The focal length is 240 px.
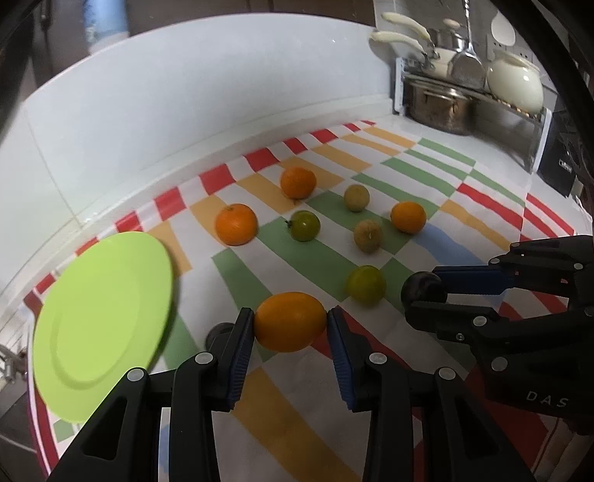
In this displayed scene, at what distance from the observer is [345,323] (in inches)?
4.16

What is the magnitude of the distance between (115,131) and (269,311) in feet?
0.94

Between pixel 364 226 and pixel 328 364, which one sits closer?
pixel 328 364

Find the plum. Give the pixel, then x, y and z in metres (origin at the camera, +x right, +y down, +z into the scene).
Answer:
(424, 288), at (0.077, 0.027, 0.125)

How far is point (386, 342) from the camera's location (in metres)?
0.14

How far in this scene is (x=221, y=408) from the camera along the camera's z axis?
6.2cm

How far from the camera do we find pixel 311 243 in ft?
0.70

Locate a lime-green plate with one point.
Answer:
(101,331)

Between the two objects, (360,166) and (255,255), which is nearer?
(255,255)

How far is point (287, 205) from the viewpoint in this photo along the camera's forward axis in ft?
0.85

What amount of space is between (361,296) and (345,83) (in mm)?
453

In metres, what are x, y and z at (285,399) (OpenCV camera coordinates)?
(-0.006, 0.096, 0.120)

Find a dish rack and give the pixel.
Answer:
(507, 104)

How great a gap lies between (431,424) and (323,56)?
0.50 metres

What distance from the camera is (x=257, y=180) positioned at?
0.31m

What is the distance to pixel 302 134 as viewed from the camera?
15.23 inches

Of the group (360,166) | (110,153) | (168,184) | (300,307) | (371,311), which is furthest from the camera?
(360,166)

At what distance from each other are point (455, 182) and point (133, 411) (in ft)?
1.27

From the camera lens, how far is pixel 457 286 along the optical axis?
126 mm

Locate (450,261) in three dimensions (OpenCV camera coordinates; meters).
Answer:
(0.140, 0.016, 0.183)
